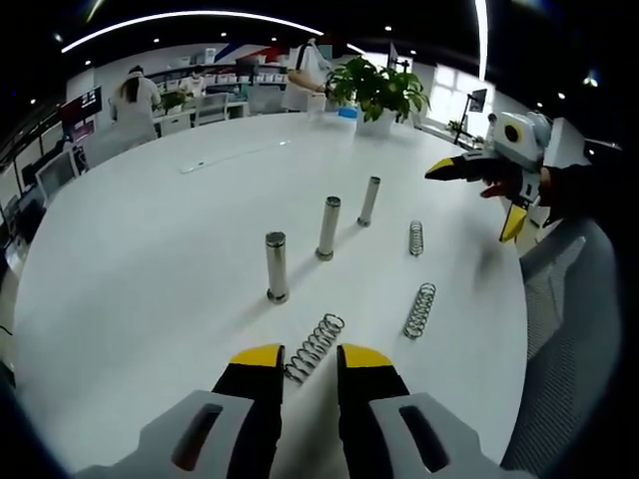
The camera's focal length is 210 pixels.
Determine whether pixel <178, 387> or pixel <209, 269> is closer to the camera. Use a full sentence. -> Between pixel <178, 387> and pixel <209, 269>, the one more in the foreground is pixel <178, 387>.
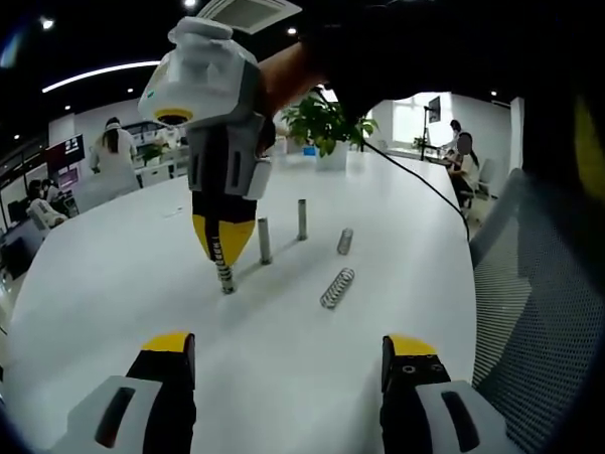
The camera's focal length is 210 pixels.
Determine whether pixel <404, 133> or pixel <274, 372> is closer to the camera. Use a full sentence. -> Between pixel <404, 133> and pixel <274, 372>, the one more in the foreground is pixel <274, 372>.
